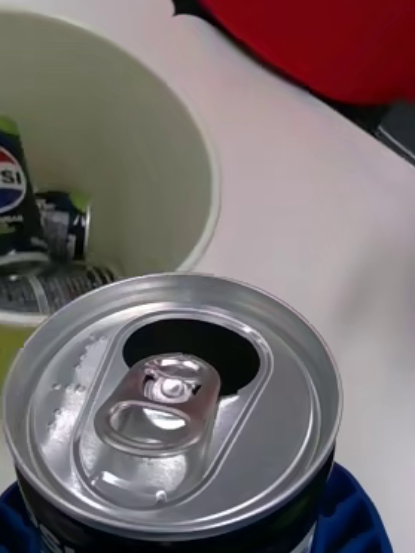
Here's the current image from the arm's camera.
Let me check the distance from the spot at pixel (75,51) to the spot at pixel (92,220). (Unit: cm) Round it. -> 13 cm
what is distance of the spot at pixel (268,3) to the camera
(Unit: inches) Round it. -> 28 in
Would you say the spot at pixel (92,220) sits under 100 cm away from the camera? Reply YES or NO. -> YES
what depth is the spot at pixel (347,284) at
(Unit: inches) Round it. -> 25 in
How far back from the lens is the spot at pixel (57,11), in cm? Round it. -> 68 cm
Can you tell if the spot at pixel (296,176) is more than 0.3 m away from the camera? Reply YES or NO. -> YES
